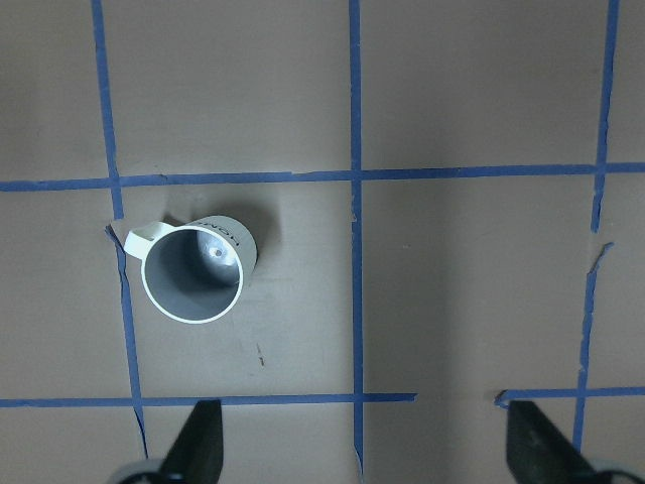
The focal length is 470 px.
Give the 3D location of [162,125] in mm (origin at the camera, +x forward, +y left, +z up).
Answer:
(457, 159, 116)

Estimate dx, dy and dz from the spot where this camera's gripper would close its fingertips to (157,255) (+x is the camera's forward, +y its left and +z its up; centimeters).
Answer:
(24.6, 15.8, 4.7)

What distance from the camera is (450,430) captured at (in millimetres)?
513

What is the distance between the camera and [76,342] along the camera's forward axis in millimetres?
499

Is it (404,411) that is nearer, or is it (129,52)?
(129,52)

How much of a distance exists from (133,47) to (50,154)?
0.134 meters

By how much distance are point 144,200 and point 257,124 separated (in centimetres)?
13.7

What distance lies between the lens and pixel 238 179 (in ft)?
1.528

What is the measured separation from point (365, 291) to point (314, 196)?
0.112 meters

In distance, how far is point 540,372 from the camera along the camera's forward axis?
50.0 centimetres

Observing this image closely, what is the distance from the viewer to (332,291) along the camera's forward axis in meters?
0.486

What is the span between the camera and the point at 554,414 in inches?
20.03

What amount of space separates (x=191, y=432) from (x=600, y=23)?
499 millimetres

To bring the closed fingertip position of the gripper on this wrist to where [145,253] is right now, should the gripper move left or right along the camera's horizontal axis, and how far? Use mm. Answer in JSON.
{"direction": "left", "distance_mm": 159}

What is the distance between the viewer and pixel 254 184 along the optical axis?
0.467 metres

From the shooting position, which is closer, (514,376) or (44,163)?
(44,163)

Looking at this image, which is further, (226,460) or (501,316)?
(226,460)

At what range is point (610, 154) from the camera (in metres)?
0.458

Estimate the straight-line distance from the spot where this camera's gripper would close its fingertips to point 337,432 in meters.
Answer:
0.385

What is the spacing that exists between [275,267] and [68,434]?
30.3 centimetres

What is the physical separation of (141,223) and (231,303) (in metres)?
0.155

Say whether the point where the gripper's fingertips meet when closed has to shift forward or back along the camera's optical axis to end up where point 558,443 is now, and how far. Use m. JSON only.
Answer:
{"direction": "back", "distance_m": 0.043}

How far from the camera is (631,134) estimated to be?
45.4 cm

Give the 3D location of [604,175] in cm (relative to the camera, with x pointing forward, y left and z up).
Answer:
(46.2, -27.6, 6.7)

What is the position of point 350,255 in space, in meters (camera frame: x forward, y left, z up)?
(0.479, -0.026, -0.012)
